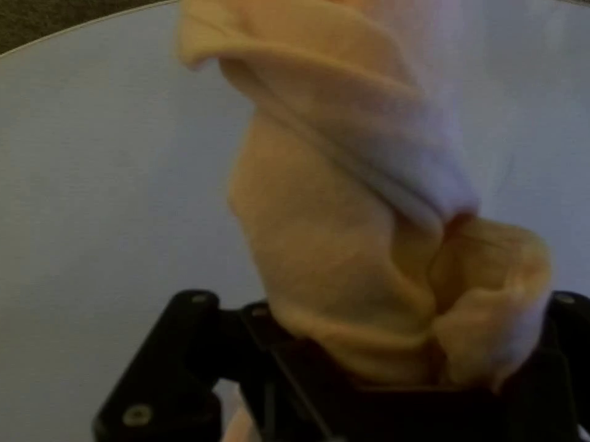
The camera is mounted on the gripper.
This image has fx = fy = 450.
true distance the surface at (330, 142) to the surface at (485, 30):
283mm
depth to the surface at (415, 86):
96mm
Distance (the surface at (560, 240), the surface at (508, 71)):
129mm
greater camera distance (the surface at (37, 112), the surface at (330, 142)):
the surface at (37, 112)
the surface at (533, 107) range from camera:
331mm
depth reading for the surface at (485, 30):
322mm
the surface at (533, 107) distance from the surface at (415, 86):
280mm
